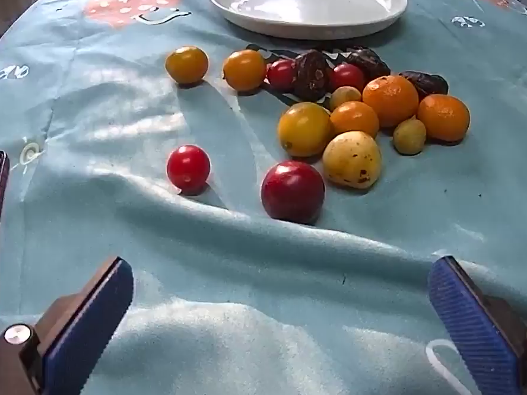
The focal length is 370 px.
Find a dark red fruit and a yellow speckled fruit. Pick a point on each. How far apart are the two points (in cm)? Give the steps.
Dark red fruit: at (294, 188), depth ≈ 21.0 cm
Yellow speckled fruit: at (353, 156), depth ≈ 22.6 cm
Gap in the image plane ≈ 4.2 cm
Depth gap = 22.6 − 21.0 = 1.6 cm
Distance = √(gap in the image plane² + depth gap²) = √(4.2² + 1.6²) = 4.5 cm
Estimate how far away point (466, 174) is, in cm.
25.0
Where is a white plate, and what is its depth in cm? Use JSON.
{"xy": [307, 1], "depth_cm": 47.7}
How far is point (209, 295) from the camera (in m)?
0.19
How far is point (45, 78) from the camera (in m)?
0.35
